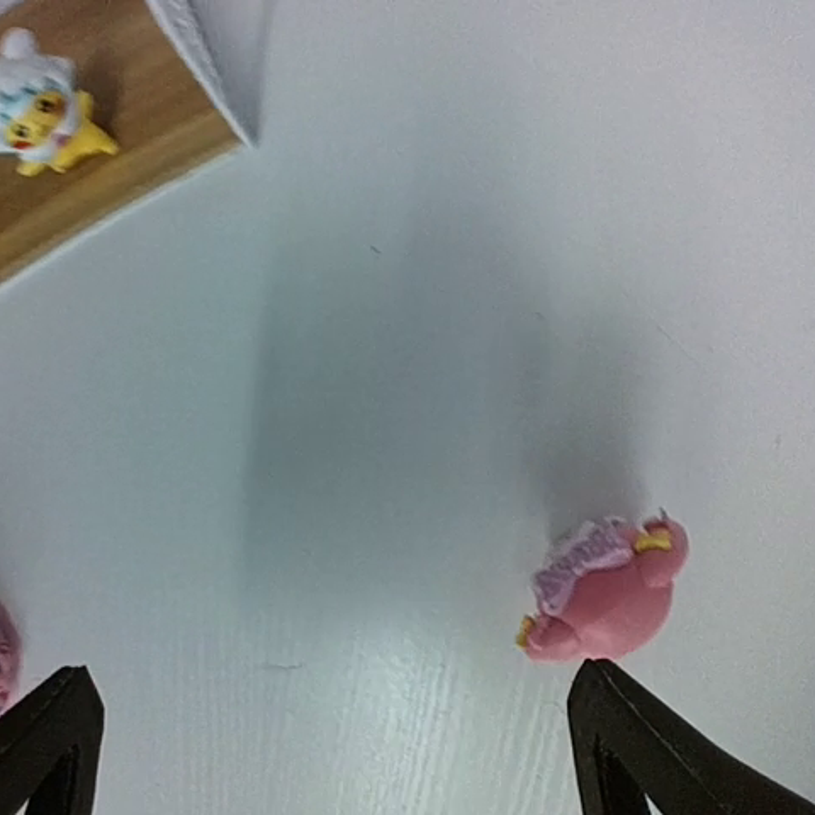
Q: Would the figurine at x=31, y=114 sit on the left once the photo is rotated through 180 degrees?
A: no
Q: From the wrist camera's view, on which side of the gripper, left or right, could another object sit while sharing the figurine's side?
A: left
